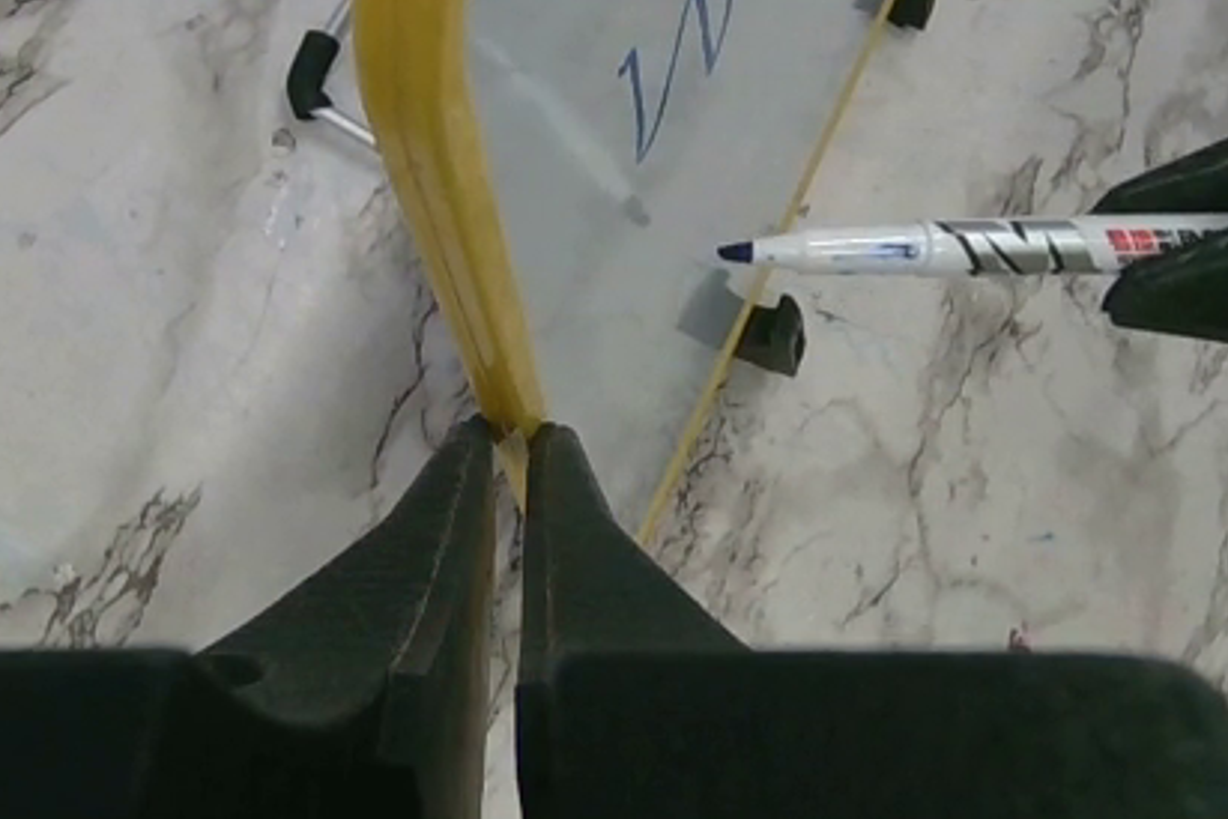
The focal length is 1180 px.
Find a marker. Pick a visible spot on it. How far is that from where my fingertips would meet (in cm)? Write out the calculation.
Where the fingertips would meet: pixel (515, 453), depth ≈ 14.9 cm
Marker: pixel (1086, 243), depth ≈ 19.5 cm
Forward = object depth − fingertip depth = 19.5 − 14.9 = 4.6 cm
Right of the fingertips ≈ 9.3 cm
Down from the fingertips ≈ -2.9 cm
Distance = √(forward² + right² + down²) = √(4.6² + 9.3² + (-2.9)²) = 10.8 cm
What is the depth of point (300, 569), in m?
0.31
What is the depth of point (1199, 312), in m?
0.20
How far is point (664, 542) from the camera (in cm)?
34.5
